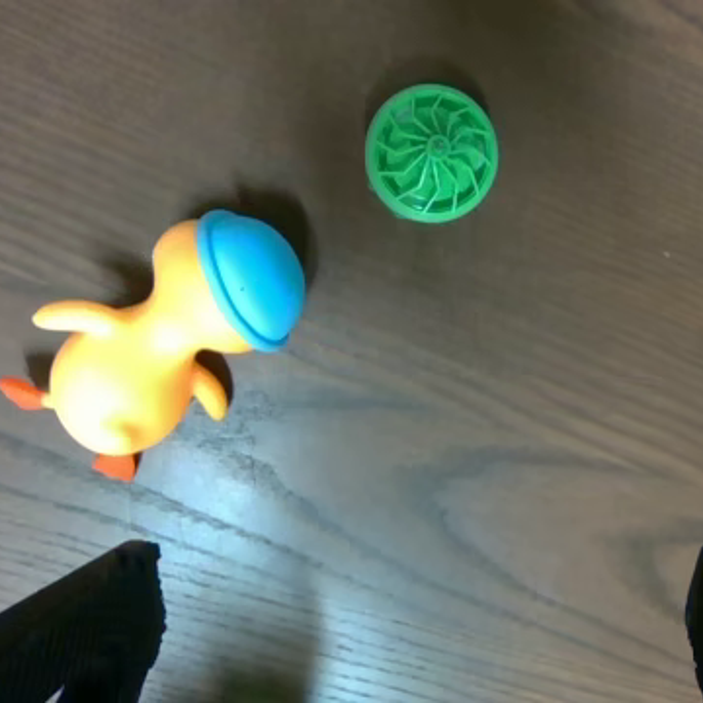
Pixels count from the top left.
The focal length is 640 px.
Compared with panning left, does panning the camera right carry more or less chance of the toy blocking the middle of the view?
Answer: Less.
Turned upside down by a half turn, would the image show the toy in its left half?
Answer: No.
